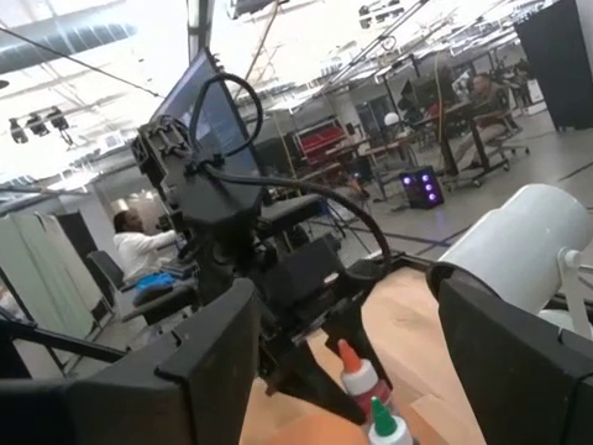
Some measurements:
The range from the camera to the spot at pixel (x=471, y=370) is 9 cm.
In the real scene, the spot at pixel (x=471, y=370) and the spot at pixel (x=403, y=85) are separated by 534 cm, point to point.
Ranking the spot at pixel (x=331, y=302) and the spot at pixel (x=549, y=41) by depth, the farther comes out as the spot at pixel (x=549, y=41).
